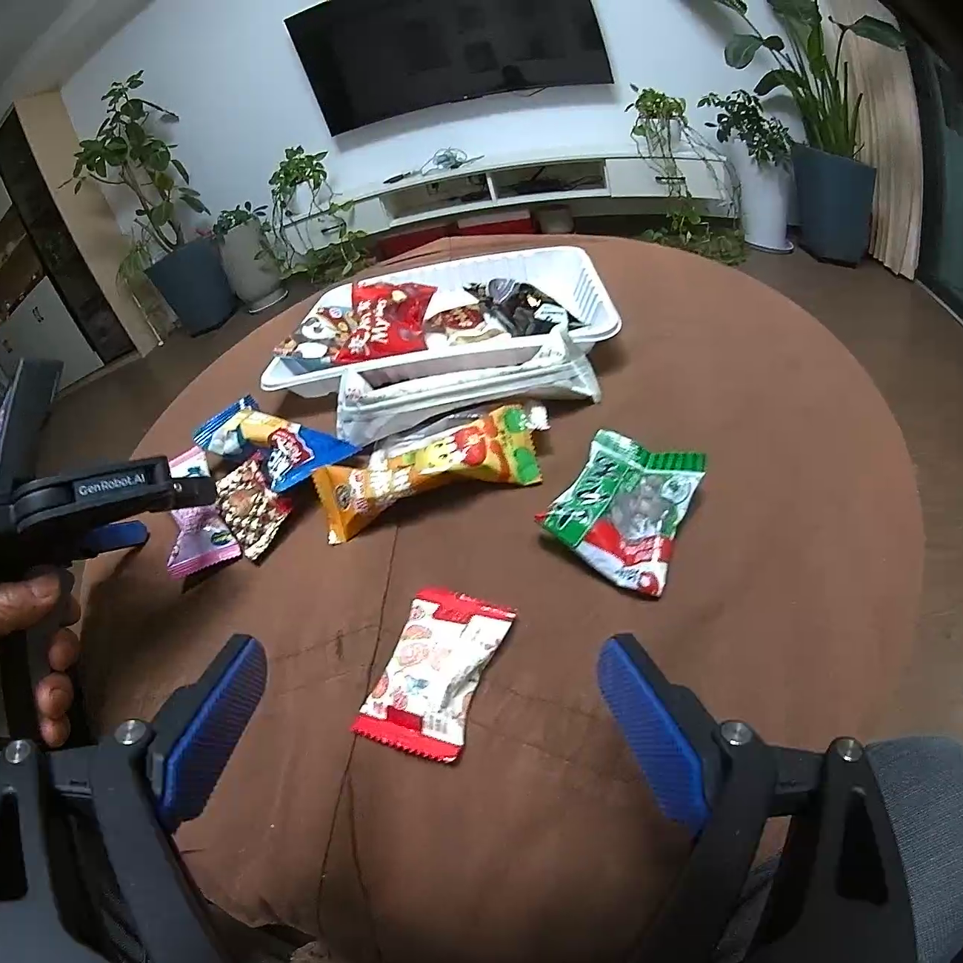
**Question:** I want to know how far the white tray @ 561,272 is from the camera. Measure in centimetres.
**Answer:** 39.9 centimeters

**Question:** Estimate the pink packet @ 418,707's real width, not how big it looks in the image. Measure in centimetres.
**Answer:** 3.6 centimeters

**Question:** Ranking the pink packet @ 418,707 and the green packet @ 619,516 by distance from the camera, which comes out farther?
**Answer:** the green packet

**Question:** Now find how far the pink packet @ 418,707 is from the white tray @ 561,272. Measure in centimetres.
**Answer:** 42.0 centimeters

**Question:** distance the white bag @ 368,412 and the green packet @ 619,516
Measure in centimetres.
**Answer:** 15.8 centimeters

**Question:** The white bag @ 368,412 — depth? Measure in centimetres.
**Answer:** 27.0 centimeters

